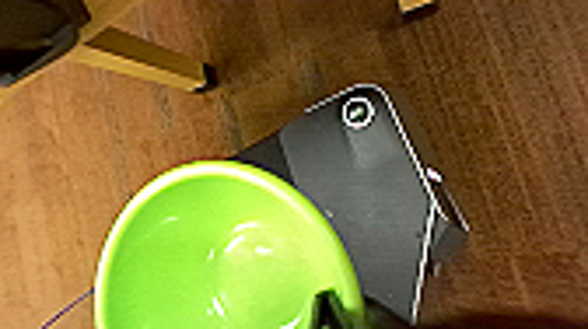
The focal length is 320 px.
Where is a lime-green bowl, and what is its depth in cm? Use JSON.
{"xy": [222, 253], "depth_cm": 18.0}
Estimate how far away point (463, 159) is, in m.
0.729
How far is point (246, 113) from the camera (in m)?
1.014
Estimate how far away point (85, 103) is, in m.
1.460
